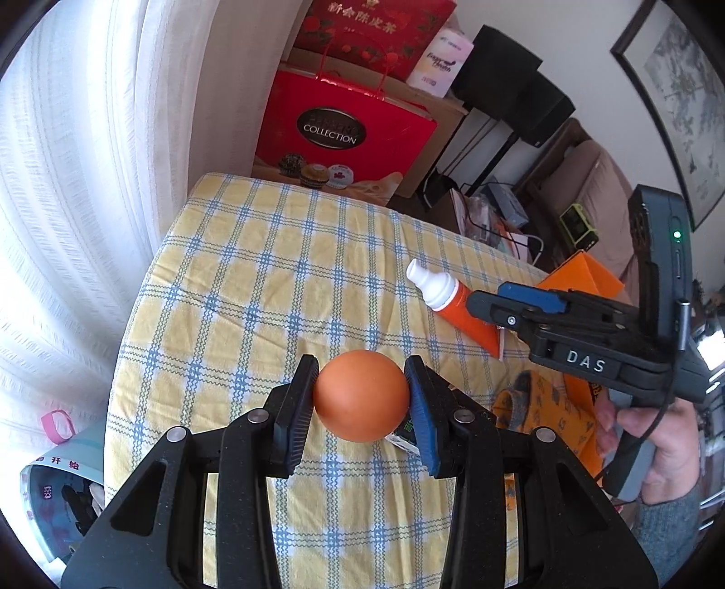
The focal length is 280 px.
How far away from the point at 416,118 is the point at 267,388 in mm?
448

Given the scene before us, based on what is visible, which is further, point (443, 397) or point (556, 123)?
point (556, 123)

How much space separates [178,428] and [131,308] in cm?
30.6

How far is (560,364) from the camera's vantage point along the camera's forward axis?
0.11 m

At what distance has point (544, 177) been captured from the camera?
865 mm

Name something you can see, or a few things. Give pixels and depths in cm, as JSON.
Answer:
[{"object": "tube", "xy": [453, 303], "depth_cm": 22.0}, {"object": "orange ball", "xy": [361, 395], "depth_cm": 9.4}, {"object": "yellow-and-blue checked cloth", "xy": [281, 290], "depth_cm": 19.7}]

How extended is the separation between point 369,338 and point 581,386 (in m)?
0.27

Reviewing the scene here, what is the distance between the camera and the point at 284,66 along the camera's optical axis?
32.6 centimetres

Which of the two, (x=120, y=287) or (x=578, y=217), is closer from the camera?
(x=120, y=287)

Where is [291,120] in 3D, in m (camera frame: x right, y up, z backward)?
(-0.113, 0.282, -0.387)

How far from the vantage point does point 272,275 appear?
0.20 metres

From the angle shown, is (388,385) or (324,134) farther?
(324,134)

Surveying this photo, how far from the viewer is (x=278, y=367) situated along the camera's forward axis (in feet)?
0.54

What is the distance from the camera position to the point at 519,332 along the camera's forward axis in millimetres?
149

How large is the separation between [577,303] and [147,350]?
11.88 inches

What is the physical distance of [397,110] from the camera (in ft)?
1.26

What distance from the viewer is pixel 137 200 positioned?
0.16 meters

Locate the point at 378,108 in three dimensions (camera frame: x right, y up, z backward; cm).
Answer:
(3.0, 29.5, -38.1)
